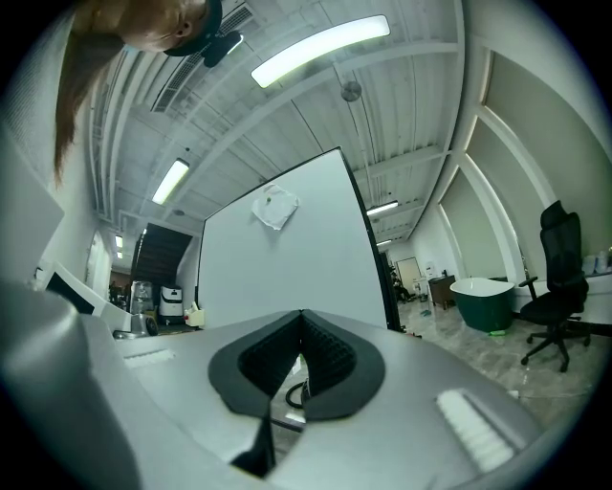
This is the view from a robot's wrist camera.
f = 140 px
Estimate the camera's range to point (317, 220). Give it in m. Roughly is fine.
Maybe 0.58 m.

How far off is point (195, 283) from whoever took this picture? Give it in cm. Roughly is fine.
About 278 cm from the camera.

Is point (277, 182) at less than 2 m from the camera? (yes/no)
Yes

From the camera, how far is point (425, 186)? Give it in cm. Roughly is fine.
251 cm or so.

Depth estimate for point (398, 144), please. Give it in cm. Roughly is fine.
The depth is 166 cm.

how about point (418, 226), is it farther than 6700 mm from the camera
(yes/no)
No

